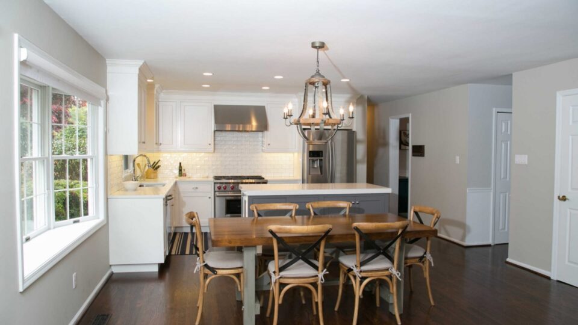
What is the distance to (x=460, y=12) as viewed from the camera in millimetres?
2844

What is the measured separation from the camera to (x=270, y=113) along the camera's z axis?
7.05m

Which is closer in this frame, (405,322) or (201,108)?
(405,322)

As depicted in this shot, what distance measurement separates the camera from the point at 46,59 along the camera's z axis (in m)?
2.65

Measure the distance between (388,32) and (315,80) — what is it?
28.3 inches

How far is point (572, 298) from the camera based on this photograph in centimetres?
385

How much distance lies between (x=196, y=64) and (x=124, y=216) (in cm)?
187

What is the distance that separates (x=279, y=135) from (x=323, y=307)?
3.99 metres

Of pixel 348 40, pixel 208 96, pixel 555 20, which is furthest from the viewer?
pixel 208 96

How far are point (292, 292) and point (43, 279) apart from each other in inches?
82.9

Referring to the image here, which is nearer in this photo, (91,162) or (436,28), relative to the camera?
(436,28)

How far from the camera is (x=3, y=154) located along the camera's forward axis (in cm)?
215

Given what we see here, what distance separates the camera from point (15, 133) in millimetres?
2271

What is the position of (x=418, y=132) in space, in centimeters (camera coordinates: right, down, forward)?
(222, -52, 691)

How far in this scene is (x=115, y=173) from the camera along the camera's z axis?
4.73 meters

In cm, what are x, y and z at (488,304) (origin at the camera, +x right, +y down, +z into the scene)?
(181, 128, 366)

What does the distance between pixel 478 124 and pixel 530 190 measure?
4.48ft

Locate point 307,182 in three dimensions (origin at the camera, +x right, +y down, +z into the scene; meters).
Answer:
(0.30, 0.33, 6.71)

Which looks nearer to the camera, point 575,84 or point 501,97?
point 575,84

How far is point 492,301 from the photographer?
12.3 feet

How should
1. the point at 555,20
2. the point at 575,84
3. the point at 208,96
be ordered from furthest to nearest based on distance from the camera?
1. the point at 208,96
2. the point at 575,84
3. the point at 555,20

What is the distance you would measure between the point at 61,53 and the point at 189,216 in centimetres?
158

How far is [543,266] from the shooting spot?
4562 millimetres
